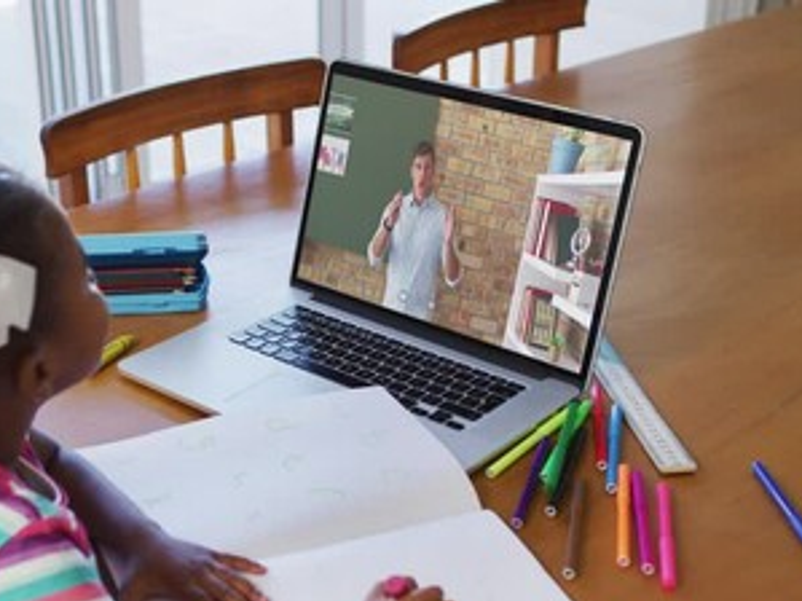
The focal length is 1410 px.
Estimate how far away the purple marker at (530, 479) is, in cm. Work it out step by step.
Opposite edges: (547, 437), (514, 530)
True span across the line of sight ~ 7.3 cm
Span in the image = sqrt((547 - 514)**2 + (530 - 437)**2) = 99 px
Distance from the camera = focal length * true span / span in the image = 1410 * 7.3 / 99 = 104.0 cm
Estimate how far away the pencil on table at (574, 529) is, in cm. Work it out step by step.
Opposite edges: (579, 477), (568, 581)
True span across the line of sight ~ 7.3 cm
Span in the image = sqrt((579 - 568)**2 + (581 - 477)**2) = 105 px
Distance from the camera = focal length * true span / span in the image = 1410 * 7.3 / 105 = 98.0 cm
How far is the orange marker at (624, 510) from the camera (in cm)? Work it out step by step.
Opposite edges: (624, 464), (623, 568)
True span across the line of sight ~ 7.5 cm
Span in the image = sqrt((624 - 623)**2 + (568 - 464)**2) = 104 px
Distance from the camera = focal length * true span / span in the image = 1410 * 7.5 / 104 = 101.7 cm
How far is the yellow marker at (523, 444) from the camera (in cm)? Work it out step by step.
Opposite edges: (486, 477), (568, 410)
True span across the line of sight ~ 8.3 cm
Span in the image = sqrt((568 - 486)**2 + (477 - 410)**2) = 106 px
Distance from the camera = focal length * true span / span in the image = 1410 * 8.3 / 106 = 110.4 cm
